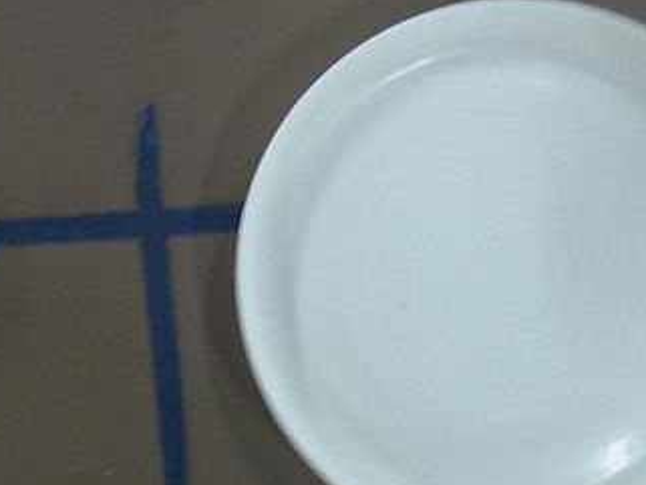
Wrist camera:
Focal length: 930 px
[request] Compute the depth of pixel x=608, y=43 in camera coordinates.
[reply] 322 millimeters
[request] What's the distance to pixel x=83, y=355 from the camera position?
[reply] 314 millimeters
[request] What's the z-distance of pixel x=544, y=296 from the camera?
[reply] 326 millimeters
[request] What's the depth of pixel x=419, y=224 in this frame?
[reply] 321 millimeters
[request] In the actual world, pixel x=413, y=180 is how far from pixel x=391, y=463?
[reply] 96 millimeters
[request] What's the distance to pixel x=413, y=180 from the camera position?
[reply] 321 millimeters
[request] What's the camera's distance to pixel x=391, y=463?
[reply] 316 millimeters
